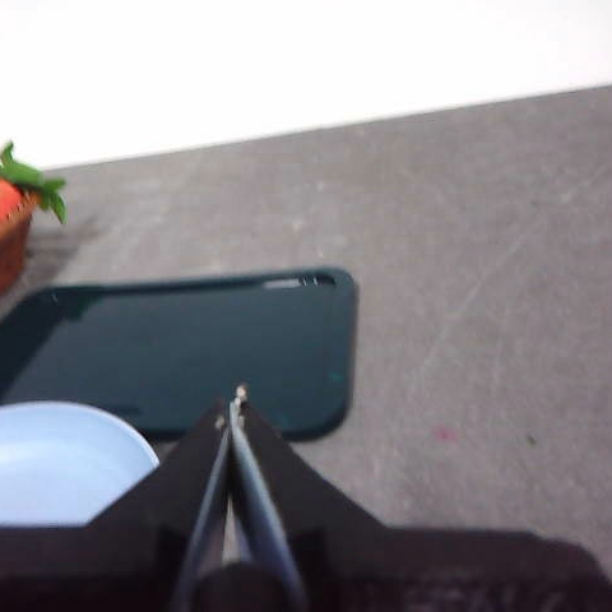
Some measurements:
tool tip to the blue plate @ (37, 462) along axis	15.0 centimeters
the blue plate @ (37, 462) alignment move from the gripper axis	left: 10.6 centimeters, then down: 12.4 centimeters
